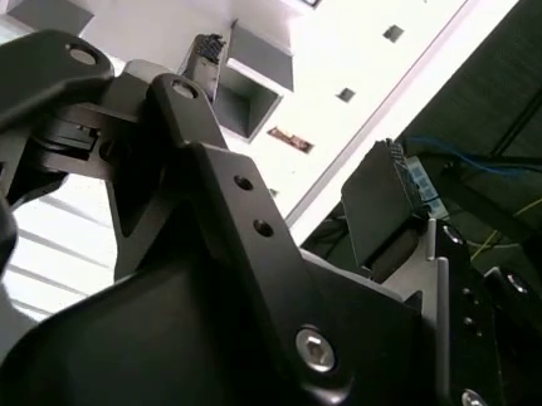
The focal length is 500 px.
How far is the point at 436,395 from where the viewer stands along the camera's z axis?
7.7 cm

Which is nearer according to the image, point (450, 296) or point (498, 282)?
point (450, 296)

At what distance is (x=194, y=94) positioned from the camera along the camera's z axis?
0.115 metres

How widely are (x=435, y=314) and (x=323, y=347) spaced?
0.033 metres

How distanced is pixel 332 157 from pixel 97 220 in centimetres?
16.0

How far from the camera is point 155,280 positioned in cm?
7.6

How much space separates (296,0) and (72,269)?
0.251m

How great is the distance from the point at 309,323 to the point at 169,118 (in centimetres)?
5.2

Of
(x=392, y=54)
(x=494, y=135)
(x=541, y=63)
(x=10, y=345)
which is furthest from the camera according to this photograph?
(x=494, y=135)

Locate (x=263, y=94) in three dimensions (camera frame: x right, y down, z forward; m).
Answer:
(-0.004, -0.054, 0.248)

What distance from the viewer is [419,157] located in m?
1.255

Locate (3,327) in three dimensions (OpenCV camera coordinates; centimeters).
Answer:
(-3.5, 1.6, 6.4)

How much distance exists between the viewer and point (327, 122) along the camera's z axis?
0.930 feet

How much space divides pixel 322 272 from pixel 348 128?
20.1 cm

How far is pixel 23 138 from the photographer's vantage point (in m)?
0.087

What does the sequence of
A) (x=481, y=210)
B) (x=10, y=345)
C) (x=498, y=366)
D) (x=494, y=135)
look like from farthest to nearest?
(x=481, y=210) → (x=494, y=135) → (x=498, y=366) → (x=10, y=345)

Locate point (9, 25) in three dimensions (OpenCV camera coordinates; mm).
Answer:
(-109, -74, 204)

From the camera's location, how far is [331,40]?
251 millimetres

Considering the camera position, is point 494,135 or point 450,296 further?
point 494,135

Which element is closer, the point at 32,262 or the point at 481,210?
the point at 32,262

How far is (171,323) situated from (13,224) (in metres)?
0.025

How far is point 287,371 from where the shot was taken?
65 mm

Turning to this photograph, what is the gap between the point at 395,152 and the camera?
0.157 metres
